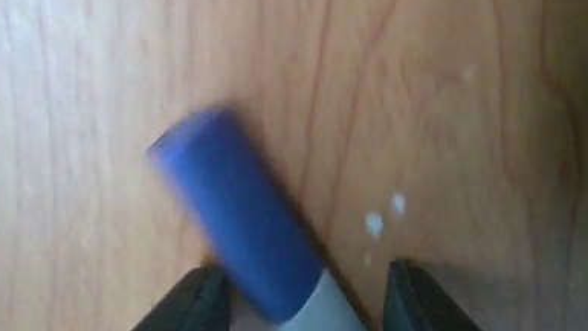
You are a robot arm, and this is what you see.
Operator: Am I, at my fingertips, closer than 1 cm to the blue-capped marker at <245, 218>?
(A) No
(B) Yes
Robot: A
